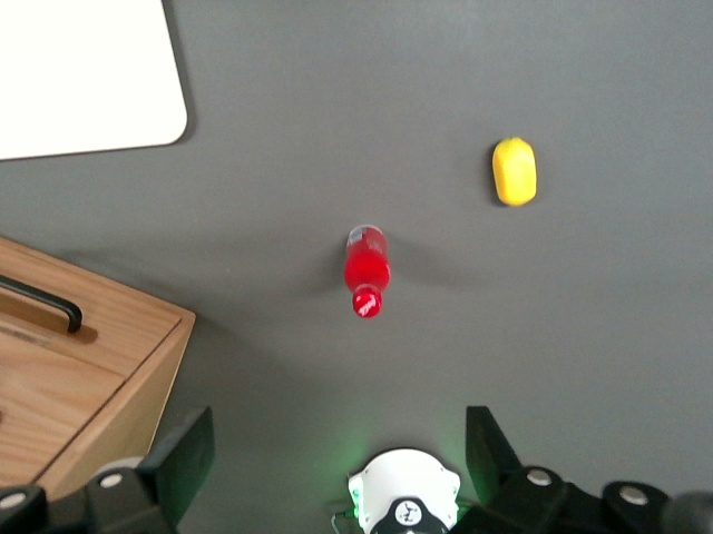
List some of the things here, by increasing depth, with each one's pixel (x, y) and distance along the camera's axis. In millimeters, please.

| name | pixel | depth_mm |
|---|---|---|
| wooden drawer cabinet | [71, 405] | 403 |
| red bottle | [367, 268] | 453 |
| yellow object | [514, 169] | 500 |
| white board | [77, 76] | 503 |

